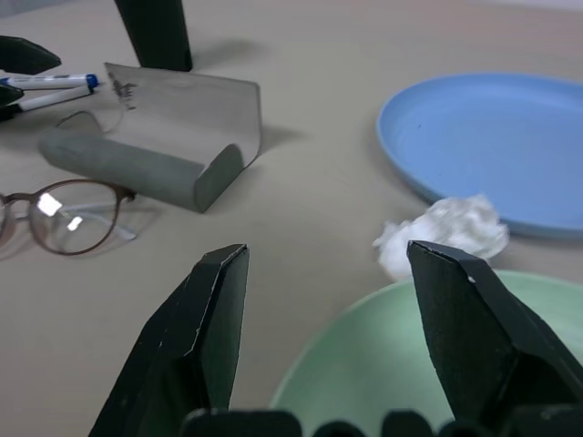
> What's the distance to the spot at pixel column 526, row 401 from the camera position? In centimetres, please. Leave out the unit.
6.2
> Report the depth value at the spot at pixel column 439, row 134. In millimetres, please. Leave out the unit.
272
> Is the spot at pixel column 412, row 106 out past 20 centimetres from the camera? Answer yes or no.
yes
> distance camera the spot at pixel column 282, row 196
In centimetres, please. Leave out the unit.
23.6
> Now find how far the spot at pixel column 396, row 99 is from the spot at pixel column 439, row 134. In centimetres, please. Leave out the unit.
4.4
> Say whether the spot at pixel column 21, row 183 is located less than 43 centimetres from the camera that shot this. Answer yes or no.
yes
